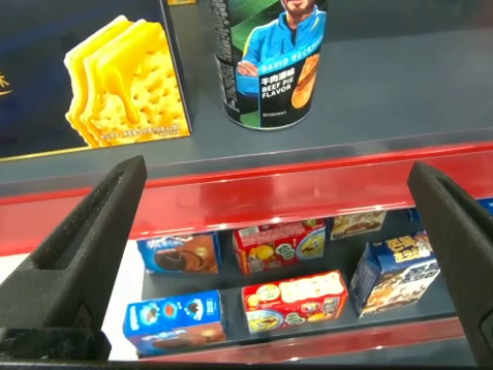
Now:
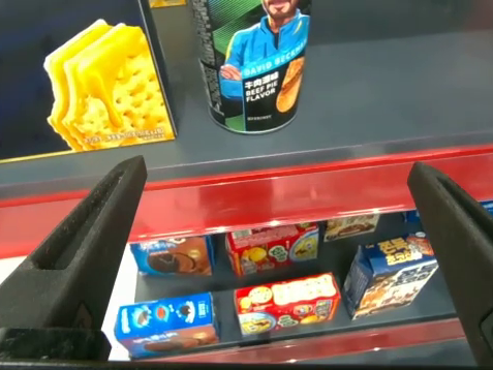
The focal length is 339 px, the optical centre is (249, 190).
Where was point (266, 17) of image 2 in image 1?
[284, 13]
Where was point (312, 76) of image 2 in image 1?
[327, 73]
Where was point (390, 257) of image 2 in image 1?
[398, 255]
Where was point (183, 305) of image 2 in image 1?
[191, 302]
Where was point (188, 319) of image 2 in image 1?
[196, 317]
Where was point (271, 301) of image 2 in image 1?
[279, 298]
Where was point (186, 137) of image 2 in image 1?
[200, 134]
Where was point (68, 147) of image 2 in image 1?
[85, 143]
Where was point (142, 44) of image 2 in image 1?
[161, 40]
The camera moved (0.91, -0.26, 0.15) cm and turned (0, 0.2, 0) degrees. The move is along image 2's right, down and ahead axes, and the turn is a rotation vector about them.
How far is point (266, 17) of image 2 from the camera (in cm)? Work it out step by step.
Match in image 1: (284, 13)
Lens distortion: small
With the camera's turn undone = (284, 13) rotated by (0, -0.2, 0) degrees = (283, 13)
Shift in x = 283 - 266 = 17 px
Pixels from centre = 283 - 249 = 34 px
Depth = (focal length * move right - pixels from centre * move ahead) / shift = (339 * 0.91 - 34 * 0.15) / 17 = (308.49 - 5.1) / 17 = 303.39 / 17 = 17.8 cm
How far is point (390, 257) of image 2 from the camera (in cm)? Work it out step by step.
Match in image 1: (398, 255)
Lens distortion: small
With the camera's turn undone = (398, 255) rotated by (0, -0.2, 0) degrees = (397, 255)
Shift in x = 397 - 390 = 7 px, too small to triangulate
Depth by eye ~ 42.6 cm
